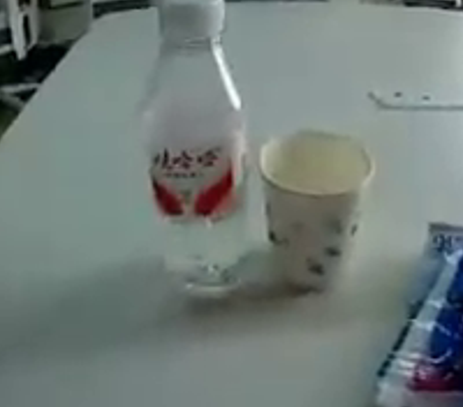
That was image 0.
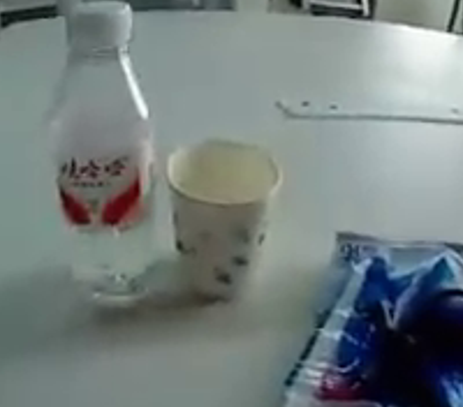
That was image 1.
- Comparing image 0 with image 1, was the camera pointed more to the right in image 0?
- no
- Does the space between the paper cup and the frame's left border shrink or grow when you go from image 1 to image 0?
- grow
